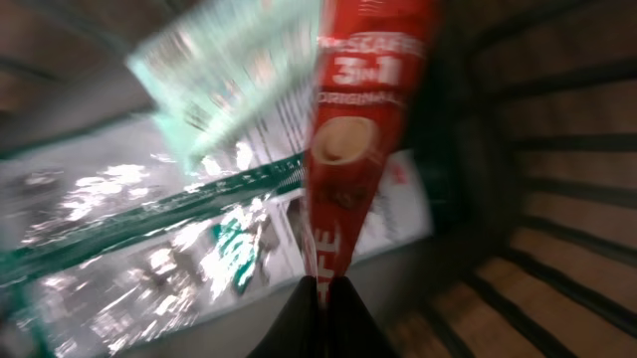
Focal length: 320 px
estimated 3D distance, the point at x=87, y=52 to the point at x=116, y=143 ... 0.051 metres
depth at the point at x=553, y=60 ... 0.157 metres
the point at x=532, y=245 distance from the point at x=435, y=49 ... 0.138 metres
the point at x=164, y=140 camera distance ... 0.189 metres
spatial distance the point at x=11, y=184 to the point at x=553, y=60 ... 0.299 metres
